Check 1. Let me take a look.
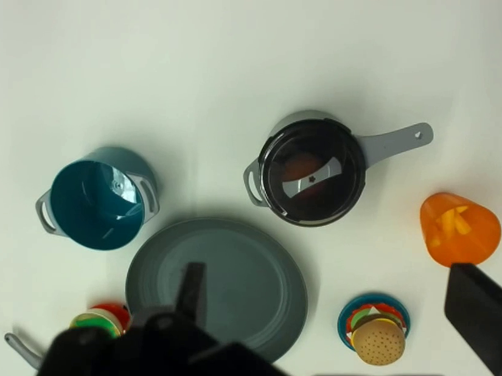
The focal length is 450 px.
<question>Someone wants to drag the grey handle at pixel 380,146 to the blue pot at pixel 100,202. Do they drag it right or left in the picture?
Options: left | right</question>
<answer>left</answer>
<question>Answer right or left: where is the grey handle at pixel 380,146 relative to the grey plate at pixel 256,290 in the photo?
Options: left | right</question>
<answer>right</answer>
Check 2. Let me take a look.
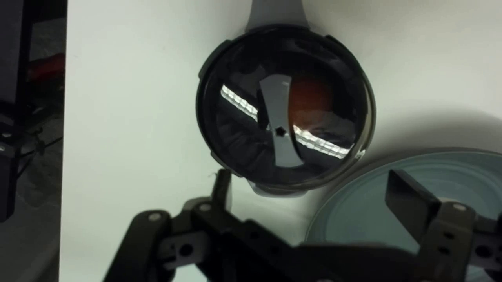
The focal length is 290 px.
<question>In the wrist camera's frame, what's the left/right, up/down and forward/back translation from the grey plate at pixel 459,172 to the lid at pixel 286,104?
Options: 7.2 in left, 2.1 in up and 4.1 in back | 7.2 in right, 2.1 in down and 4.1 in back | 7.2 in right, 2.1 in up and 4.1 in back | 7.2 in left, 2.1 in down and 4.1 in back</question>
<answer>7.2 in left, 2.1 in up and 4.1 in back</answer>
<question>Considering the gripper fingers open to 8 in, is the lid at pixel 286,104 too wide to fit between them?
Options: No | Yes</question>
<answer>No</answer>
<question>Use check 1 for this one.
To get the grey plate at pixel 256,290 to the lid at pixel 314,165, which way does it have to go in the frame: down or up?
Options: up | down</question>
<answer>up</answer>
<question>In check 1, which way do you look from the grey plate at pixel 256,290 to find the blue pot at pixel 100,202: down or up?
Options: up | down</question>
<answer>up</answer>
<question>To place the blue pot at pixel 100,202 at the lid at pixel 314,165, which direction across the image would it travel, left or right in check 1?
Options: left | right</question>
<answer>right</answer>
